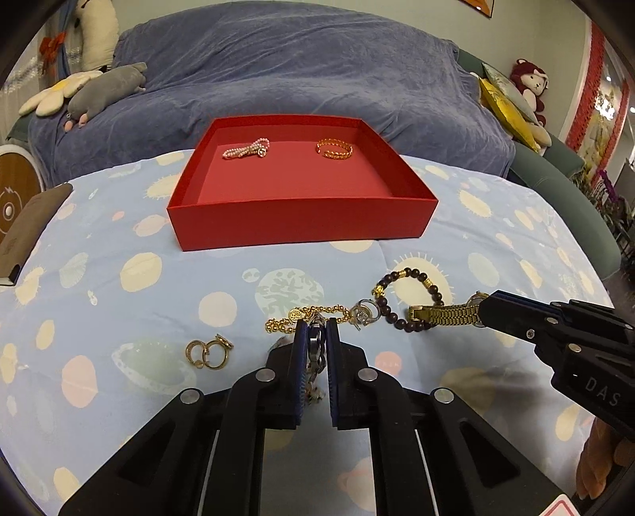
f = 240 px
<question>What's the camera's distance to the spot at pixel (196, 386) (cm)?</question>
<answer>Around 13.0 cm.</answer>
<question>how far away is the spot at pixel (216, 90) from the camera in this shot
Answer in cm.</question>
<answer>Around 64.8 cm.</answer>
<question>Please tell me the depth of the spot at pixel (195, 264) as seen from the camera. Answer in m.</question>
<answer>Around 0.191 m.</answer>
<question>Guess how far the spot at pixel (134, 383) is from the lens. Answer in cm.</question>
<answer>Around 11.9 cm.</answer>
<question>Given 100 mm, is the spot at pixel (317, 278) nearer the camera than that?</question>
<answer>No.</answer>
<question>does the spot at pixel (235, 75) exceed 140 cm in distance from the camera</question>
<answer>No.</answer>
